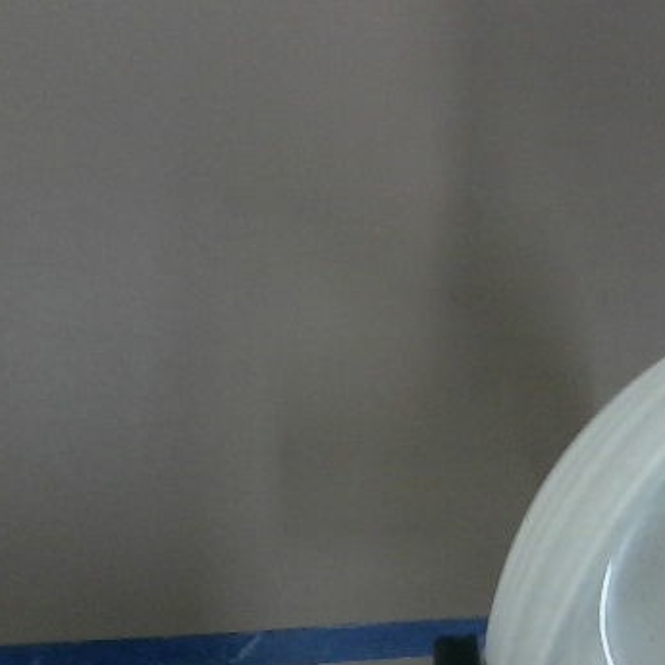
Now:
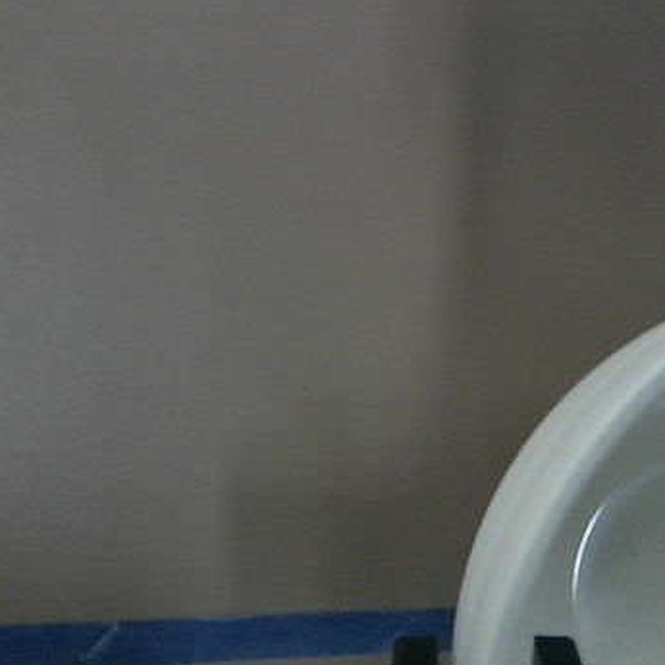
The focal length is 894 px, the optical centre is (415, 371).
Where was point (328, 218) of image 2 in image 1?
[428, 297]
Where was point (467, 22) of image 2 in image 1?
[539, 133]
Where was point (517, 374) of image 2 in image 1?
[582, 420]
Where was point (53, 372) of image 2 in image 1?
[209, 429]
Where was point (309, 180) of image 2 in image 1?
[413, 267]
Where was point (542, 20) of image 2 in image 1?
[600, 129]
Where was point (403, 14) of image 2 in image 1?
[488, 129]
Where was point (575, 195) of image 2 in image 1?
[628, 271]
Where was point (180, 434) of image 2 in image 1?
[309, 477]
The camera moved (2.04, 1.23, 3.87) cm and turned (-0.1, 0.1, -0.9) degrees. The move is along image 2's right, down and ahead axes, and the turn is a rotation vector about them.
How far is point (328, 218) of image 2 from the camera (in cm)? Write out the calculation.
Match in image 1: (428, 297)
Lens distortion: small
Corrected for the turn = (428, 297) rotated by (0.1, -0.1, 0.9) degrees = (428, 296)
Shift in x = 428 − 328 = 100 px
Pixels from centre = 428 − 415 = 13 px
Depth = (focal length × move right − pixels from centre × move ahead) ÷ shift = (894 × 2.04 − 13 × 3.87) ÷ 100 = (1823.76 − 50.31) ÷ 100 = 1773.45 ÷ 100 = 17.7 cm
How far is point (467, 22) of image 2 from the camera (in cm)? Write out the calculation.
Match in image 1: (539, 133)
Lens distortion: small
Corrected for the turn = (539, 133) rotated by (0.1, -0.1, 0.9) degrees = (541, 133)
Shift in y = 133 − 22 = 111 px
Pixels from centre = 133 − 371 = -238 px
Depth = (focal length × move down − pixels from centre × move ahead) ÷ shift = (894 × 1.23 − (-238) × 3.87) ÷ 111 = (1099.62 − (-921.06)) ÷ 111 = 2020.68 ÷ 111 = 18.2 cm
